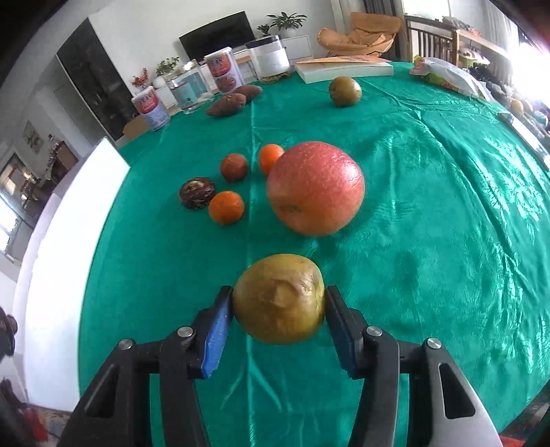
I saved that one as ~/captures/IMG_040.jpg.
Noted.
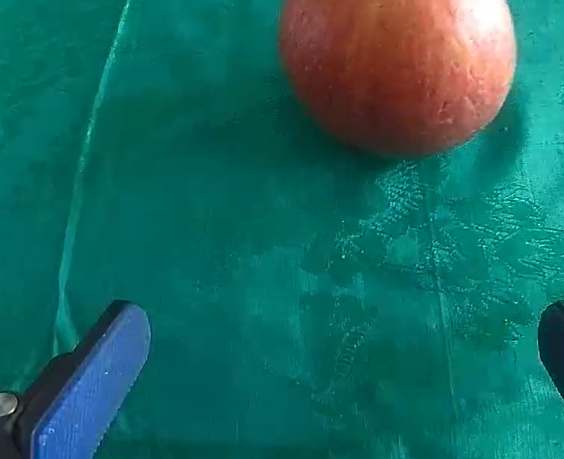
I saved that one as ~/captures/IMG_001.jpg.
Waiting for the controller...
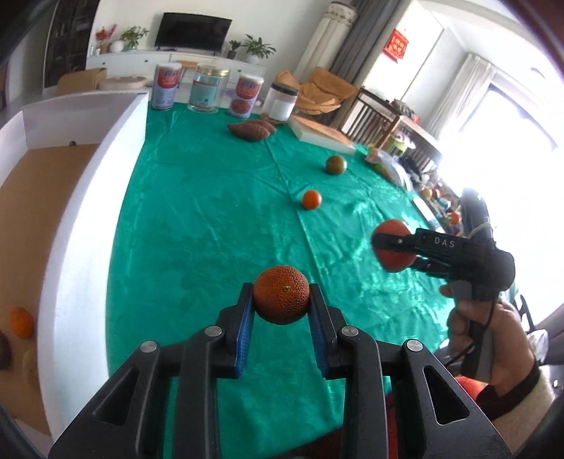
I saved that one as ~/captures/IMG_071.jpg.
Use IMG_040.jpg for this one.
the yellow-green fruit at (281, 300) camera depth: 9.1 centimeters.
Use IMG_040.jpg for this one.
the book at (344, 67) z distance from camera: 31.4 centimeters.
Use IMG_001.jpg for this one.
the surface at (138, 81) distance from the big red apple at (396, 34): 11.4 centimeters.
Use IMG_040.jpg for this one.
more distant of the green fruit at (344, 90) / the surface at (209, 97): The surface at (209, 97).
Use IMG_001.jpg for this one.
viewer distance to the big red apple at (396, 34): 9.3 centimeters.
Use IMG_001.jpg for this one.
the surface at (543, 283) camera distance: 11.6 centimeters.
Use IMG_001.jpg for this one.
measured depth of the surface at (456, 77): 9.6 centimeters.
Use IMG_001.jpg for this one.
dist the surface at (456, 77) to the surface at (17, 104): 18.8 centimeters.
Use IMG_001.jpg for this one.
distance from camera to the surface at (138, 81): 17.0 centimeters.
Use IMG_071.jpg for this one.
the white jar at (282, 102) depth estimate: 52.5 centimeters.
